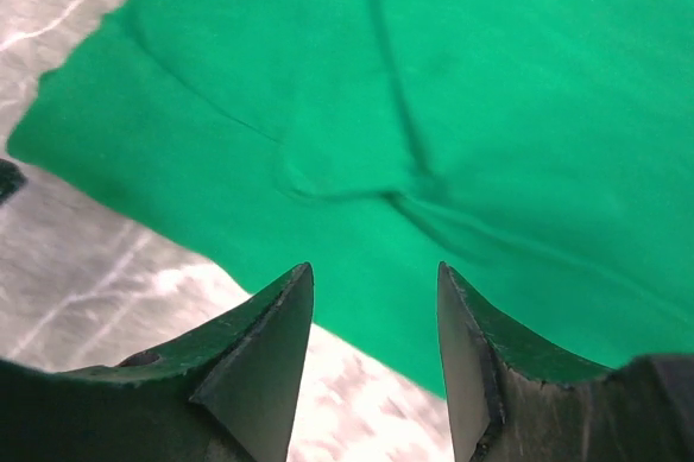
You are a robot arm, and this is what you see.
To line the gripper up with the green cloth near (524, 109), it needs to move 7.5 cm to the right.
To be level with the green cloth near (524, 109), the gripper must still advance 11.8 cm.
